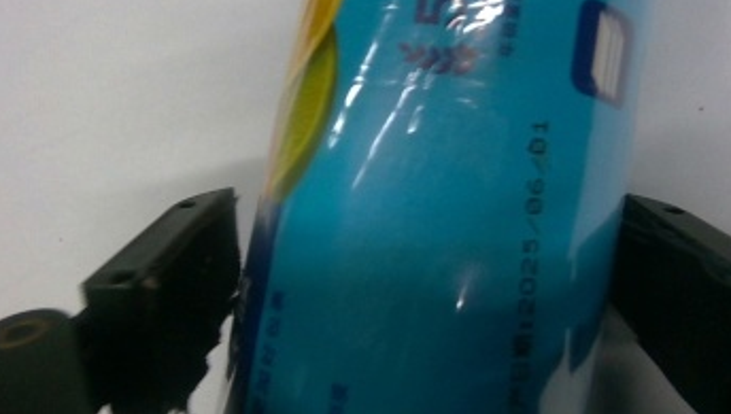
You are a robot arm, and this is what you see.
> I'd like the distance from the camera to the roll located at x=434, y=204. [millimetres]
50 mm
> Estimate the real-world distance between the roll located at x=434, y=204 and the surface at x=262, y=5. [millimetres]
110 mm
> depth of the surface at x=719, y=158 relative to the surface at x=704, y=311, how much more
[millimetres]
34 mm
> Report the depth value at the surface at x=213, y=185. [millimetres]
135 mm
